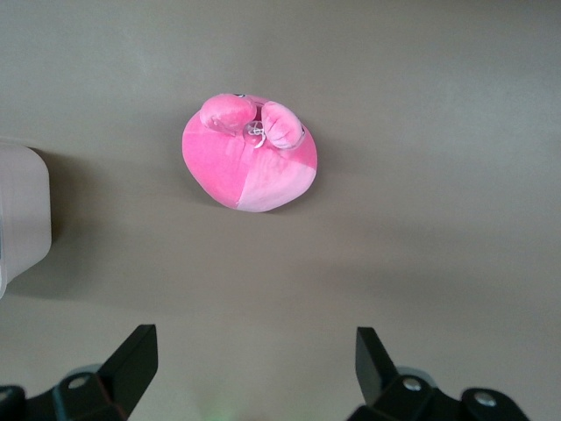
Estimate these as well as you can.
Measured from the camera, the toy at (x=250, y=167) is 38.6 centimetres away.
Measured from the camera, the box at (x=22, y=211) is 46.6 centimetres away.
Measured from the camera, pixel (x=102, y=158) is 53.6 centimetres away.
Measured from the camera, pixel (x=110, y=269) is 57.7 centimetres away.
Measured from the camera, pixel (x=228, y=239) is 56.4 centimetres away.
